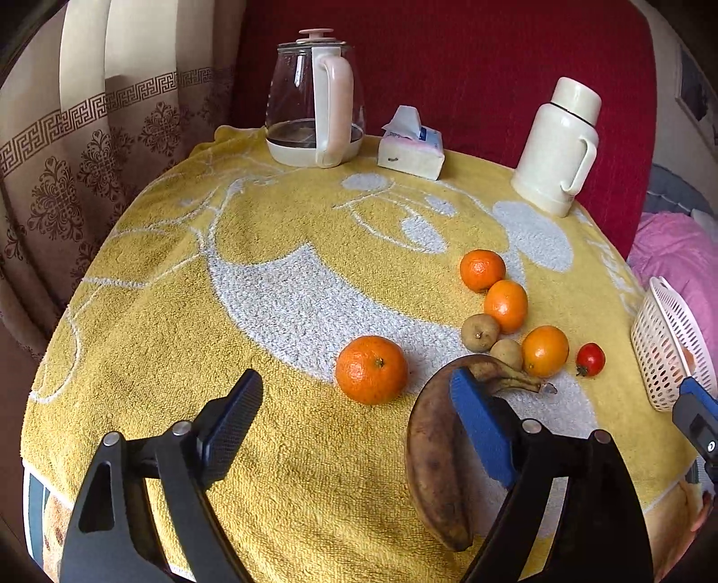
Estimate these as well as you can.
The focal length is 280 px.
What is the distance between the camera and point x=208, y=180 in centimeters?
29.9

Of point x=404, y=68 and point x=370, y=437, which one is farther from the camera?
point x=404, y=68

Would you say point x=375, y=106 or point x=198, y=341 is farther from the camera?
point x=375, y=106

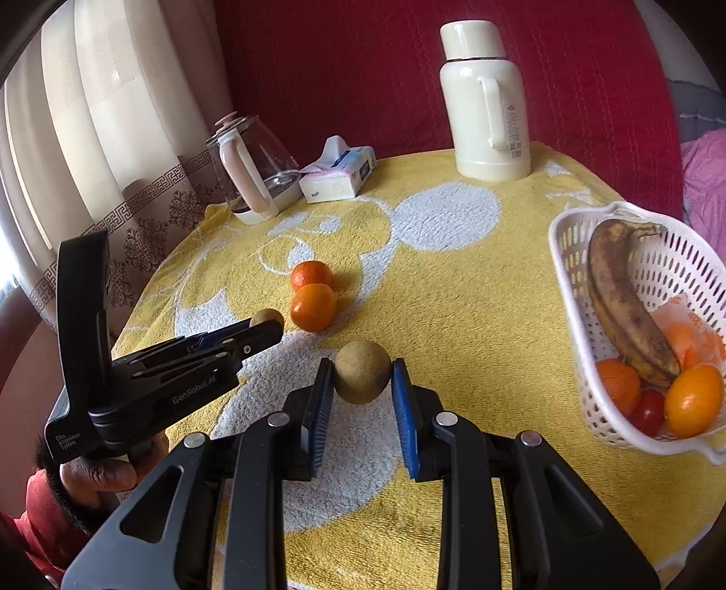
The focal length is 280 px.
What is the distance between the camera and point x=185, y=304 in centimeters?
34.1

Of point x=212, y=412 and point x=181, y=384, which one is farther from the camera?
point x=212, y=412

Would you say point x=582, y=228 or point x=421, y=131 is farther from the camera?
point x=421, y=131

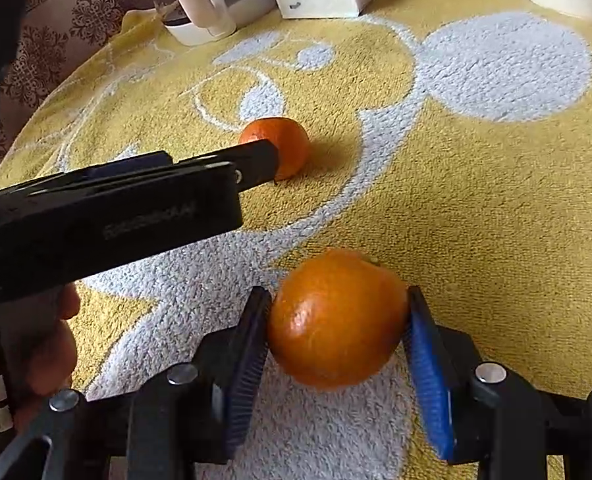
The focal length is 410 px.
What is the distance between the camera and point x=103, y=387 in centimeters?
17.9

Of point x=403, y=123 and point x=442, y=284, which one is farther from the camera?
point x=403, y=123

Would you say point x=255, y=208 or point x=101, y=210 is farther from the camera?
point x=255, y=208

